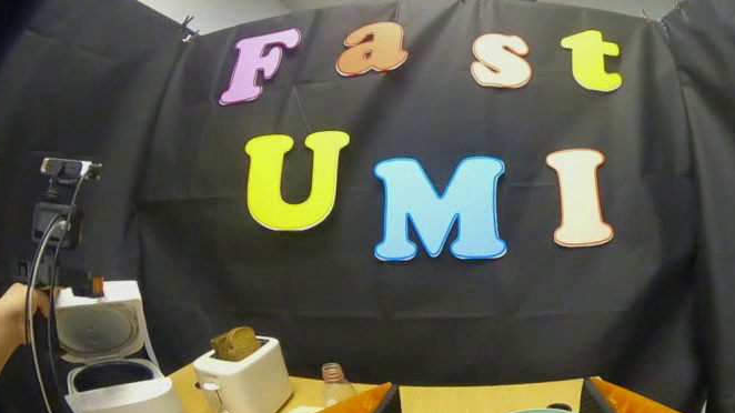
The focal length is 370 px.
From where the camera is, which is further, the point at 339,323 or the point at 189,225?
the point at 189,225

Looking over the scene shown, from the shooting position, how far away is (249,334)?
72.1 cm

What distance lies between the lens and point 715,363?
17.02 inches

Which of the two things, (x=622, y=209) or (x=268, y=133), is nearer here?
(x=622, y=209)

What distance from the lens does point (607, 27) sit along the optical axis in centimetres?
88.9

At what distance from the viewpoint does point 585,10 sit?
36.71 inches

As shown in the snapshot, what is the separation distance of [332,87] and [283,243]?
1.822 feet

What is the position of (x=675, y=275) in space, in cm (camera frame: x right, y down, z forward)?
(76.3, 19.3, 63.8)

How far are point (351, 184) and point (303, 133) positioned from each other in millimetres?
250

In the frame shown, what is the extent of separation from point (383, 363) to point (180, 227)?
84.1 cm

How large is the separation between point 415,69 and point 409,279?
0.703m

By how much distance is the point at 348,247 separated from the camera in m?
0.987

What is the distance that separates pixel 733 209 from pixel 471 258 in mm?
698

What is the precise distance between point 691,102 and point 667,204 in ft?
1.255

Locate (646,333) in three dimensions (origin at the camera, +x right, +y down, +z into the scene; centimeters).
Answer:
(68.8, 37.1, 64.8)

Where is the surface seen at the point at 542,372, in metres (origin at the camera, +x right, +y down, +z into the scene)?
(0.422, 0.489, 0.745)

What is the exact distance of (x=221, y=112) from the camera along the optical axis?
116.7cm

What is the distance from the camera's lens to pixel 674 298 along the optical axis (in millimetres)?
631

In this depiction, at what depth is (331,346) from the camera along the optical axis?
968 millimetres

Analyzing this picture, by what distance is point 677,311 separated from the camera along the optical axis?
24.14 inches
